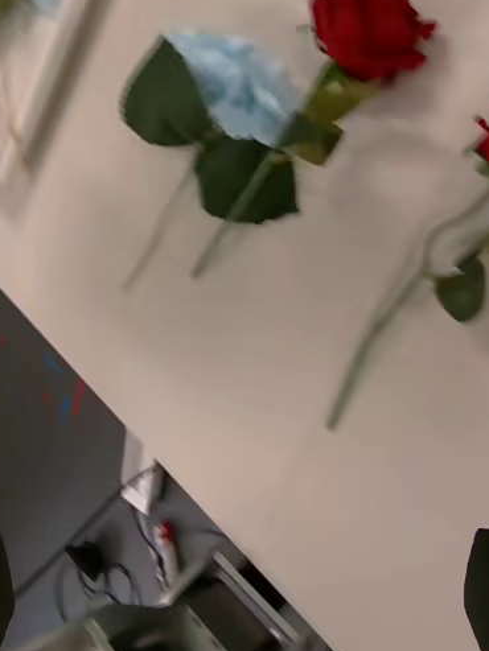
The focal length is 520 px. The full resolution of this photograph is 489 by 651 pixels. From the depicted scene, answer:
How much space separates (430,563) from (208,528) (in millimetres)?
1318

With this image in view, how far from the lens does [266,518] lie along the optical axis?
0.52 metres

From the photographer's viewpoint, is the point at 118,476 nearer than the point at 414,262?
No

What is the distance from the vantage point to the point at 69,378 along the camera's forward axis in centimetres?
201.8

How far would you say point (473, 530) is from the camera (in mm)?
397

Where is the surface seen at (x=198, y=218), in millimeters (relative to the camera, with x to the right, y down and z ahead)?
(-46, -109, 521)

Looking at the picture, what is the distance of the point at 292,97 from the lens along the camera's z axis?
42.9cm

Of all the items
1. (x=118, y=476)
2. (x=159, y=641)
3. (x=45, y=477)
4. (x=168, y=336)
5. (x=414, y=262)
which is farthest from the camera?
(x=45, y=477)

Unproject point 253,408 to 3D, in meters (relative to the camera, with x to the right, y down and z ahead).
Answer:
(0.008, 0.080, 0.512)

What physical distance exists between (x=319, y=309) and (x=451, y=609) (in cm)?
25.3

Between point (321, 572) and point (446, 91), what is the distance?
41.8 cm

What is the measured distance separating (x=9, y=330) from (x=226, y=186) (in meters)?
2.08

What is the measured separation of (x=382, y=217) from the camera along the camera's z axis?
40.4cm

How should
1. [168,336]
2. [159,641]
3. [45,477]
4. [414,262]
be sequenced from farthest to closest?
[45,477] → [159,641] → [168,336] → [414,262]

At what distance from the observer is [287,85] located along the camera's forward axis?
425mm

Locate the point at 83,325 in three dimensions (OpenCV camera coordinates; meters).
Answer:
(-0.208, 0.000, 0.667)

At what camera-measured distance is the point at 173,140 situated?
1.493ft

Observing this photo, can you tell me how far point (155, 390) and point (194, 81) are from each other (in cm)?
34.0

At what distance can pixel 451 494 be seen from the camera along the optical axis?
404mm

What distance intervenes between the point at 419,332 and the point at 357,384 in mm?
71

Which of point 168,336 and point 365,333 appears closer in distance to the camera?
point 365,333

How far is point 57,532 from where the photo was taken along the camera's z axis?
2213 mm

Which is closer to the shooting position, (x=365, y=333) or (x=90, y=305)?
(x=365, y=333)
